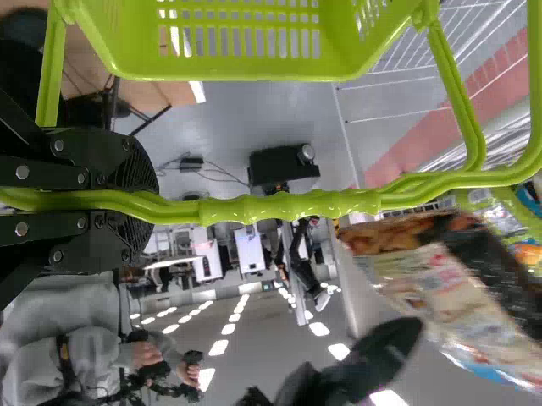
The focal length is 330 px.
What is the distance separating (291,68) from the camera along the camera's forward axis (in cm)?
32.2

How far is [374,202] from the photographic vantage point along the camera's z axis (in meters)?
0.171

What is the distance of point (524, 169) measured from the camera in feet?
0.563

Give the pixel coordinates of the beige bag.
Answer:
(457, 296)

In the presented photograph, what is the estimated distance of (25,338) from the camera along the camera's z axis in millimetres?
1042

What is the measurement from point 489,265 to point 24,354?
1265mm

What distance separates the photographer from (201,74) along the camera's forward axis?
0.308 meters

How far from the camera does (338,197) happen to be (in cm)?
17.3

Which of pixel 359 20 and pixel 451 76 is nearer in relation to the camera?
pixel 451 76

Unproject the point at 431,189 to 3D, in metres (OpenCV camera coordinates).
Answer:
(0.083, -0.006, 0.171)

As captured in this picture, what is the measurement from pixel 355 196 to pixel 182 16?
24.8 cm

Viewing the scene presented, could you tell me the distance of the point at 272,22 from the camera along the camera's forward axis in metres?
0.316

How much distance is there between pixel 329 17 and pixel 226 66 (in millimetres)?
108

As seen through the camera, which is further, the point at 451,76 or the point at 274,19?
the point at 274,19

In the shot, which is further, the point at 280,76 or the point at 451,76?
the point at 280,76

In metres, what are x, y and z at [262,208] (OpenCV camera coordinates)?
(-0.004, 0.004, 0.166)

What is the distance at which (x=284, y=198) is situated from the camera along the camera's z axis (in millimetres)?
168
